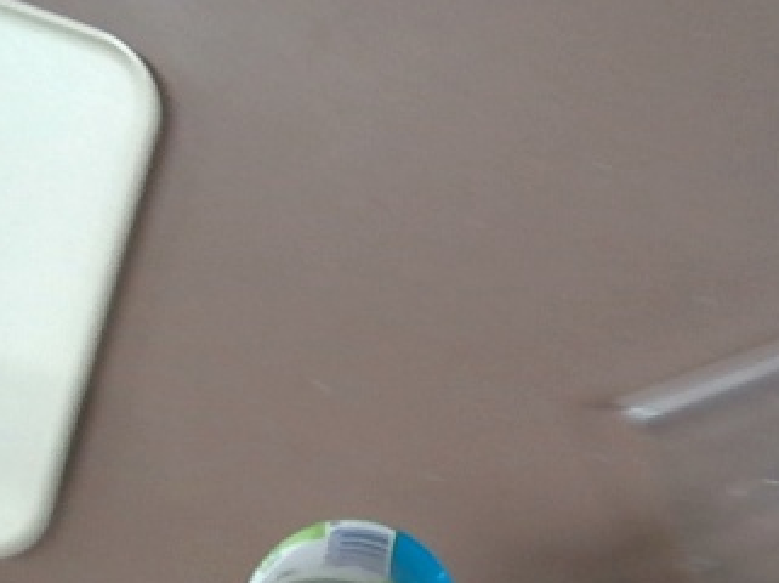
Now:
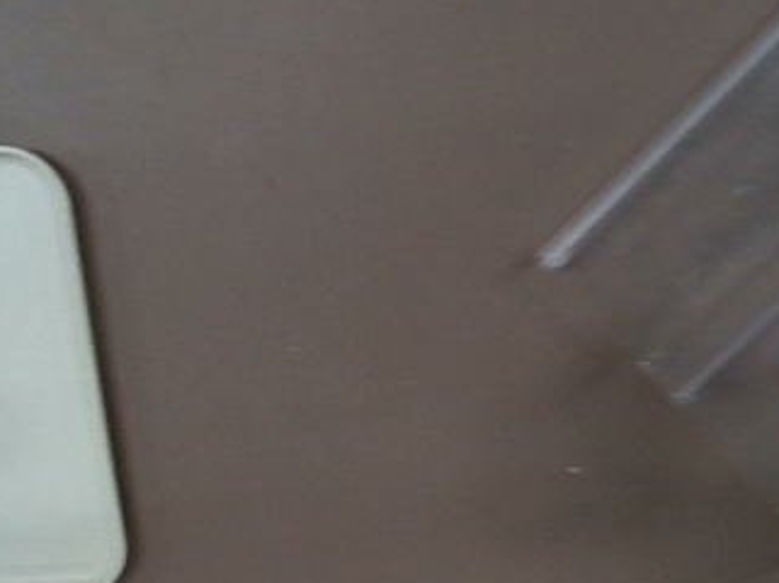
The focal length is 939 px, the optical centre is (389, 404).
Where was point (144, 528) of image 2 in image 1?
[74, 506]
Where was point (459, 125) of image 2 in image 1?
[605, 231]
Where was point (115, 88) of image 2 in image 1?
[259, 30]
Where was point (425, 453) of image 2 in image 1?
hidden
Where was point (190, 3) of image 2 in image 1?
out of view
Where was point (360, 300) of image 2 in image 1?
[417, 366]
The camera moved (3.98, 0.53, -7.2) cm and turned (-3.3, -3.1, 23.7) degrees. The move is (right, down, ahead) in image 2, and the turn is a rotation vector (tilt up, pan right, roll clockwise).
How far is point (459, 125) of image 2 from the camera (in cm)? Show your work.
In image 1: (605, 231)
Lens distortion: small
Without the rotation = (605, 231) rotated by (3.3, 3.1, -23.7) degrees = (560, 88)
Parallax in x = 560 - 459 = 101 px
Pixels from centre = 560 - 389 = 171 px
Depth = (focal length * move right - pixels from centre * move ahead) / parallax = (939 * 3.98 - 171 * (-7.2)) / 101 = (3737.22 - (-1231.2)) / 101 = 4968.42 / 101 = 49.2 cm
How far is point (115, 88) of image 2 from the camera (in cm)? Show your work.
In image 1: (259, 30)
Lens distortion: small
Without the rotation = (259, 30) rotated by (3.3, 3.1, -23.7) degrees = (155, 47)
Parallax in y = 47 - 88 = -41 px
Pixels from centre = 47 - 404 = -357 px
Depth = (focal length * move down - pixels from centre * move ahead) / parallax = (939 * 0.53 - (-357) * (-7.2)) / (-41) = (497.67 - 2570.4) / (-41) = -2072.73 / (-41) = 50.6 cm
